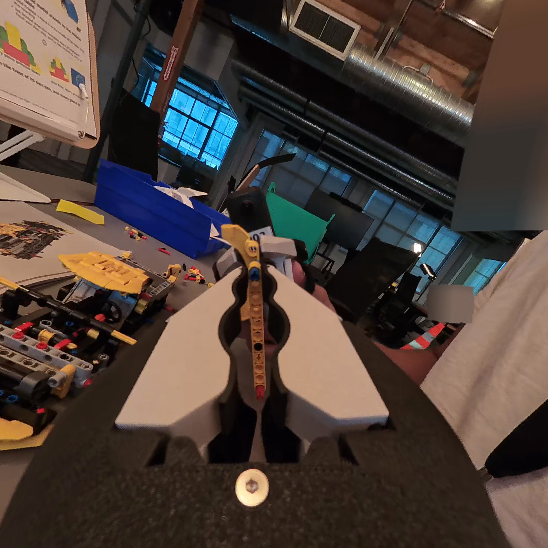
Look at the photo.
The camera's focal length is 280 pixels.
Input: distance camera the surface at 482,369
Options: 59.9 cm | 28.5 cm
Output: 28.5 cm
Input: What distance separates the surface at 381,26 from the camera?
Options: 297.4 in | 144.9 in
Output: 144.9 in
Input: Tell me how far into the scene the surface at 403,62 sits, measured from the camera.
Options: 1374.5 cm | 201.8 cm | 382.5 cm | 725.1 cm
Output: 382.5 cm
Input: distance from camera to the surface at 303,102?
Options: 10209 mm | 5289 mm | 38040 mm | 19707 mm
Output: 5289 mm
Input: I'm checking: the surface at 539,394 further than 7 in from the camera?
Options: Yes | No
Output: Yes
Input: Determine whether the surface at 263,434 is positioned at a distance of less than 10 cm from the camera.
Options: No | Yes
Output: No
